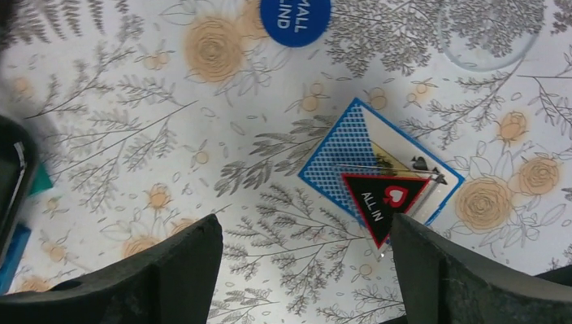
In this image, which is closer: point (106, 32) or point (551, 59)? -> point (551, 59)
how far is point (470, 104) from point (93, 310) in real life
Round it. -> 24 centimeters
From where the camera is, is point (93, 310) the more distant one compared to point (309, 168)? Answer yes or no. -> no
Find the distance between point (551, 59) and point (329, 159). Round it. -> 16 centimeters
